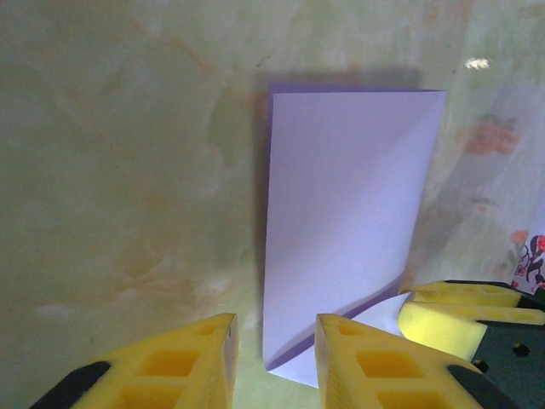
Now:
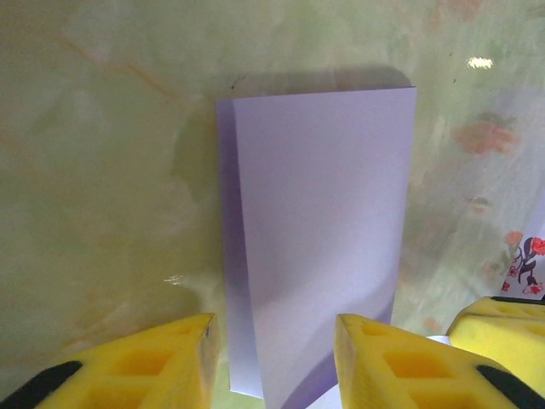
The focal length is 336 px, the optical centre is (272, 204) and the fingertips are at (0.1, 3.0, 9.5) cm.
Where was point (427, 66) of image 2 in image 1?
[428, 56]
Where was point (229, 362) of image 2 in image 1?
[257, 327]
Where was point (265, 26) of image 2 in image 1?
[285, 11]
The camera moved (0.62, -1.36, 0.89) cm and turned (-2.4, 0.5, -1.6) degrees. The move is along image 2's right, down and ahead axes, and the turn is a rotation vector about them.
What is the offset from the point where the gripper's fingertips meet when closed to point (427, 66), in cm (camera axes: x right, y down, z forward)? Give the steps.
Match in image 1: (428, 56)
Lens distortion: small
Corrected for the turn = (428, 56) rotated by (2.4, -0.5, 1.6) degrees = (432, 44)
Disparity in y = 44 - 66 = -22 px
Pixels from centre = 44 - 204 = -160 px
Depth = (focal length × move down - pixels from centre × move ahead) / disparity = (336 × (-1.36) - (-160) × 0.89) / (-22) = (-456.96 - (-142.4)) / (-22) = -314.56 / (-22) = 14.3 cm
Right of the camera ≈ 6.7 cm
Down from the camera ≈ -6.0 cm
Offset = (right, down, depth) - fingertips = (6.7, -6.0, 14.3) - (0.1, 3.0, 9.5) = (6.6, -9.0, 4.8) cm
Is that point where the fingertips would close? no
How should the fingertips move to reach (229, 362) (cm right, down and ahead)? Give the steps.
Match in image 1: (257, 327)
Lens distortion: small
Corrected for the turn = (257, 327) rotated by (2.4, -0.5, 1.6) degrees = (251, 311)
Disparity in y = 311 - 362 = -51 px
Pixels from centre = 311 - 204 = 107 px
Depth = (focal length × move down - pixels from centre × move ahead) / disparity = (336 × (-1.36) - 107 × 0.89) / (-51) = (-456.96 - 95.23) / (-51) = -552.19 / (-51) = 10.8 cm
Right of the camera = (x - centre x) × depth / focal length = (229 - 272) × 10.8 / 336 = -1.4 cm
Down from the camera = (y - centre y) × depth / focal length = (362 - 204) × 10.8 / 336 = 5.1 cm
Offset = (right, down, depth) - fingertips = (-1.4, 5.1, 10.8) - (0.1, 3.0, 9.5) = (-1.5, 2.1, 1.3) cm
Is that point where the fingertips would close? no
